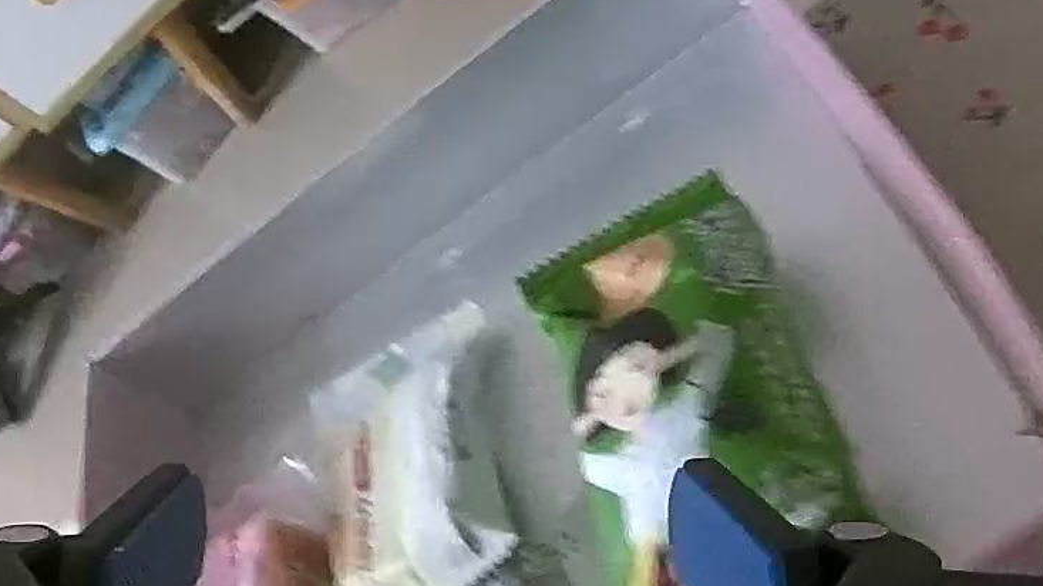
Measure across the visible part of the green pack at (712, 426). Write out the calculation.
Actual span ≈ 5.0 cm
Edge pixels: (584, 472), (820, 388)
Apparent span = √((820 − 584)² + (472 − 388)²) = 251 px
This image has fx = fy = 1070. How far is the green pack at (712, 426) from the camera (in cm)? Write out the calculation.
Distance = focal length × actual span ÷ apparent span = 1070 × 5.0 ÷ 251 = 21.3 cm
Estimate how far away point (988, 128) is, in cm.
23.1
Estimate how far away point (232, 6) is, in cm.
106.5
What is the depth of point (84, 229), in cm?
128.8
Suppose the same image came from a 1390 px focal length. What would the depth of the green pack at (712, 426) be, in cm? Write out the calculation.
Distance = focal length × actual span ÷ apparent span = 1390 × 5.0 ÷ 251 = 27.7 cm
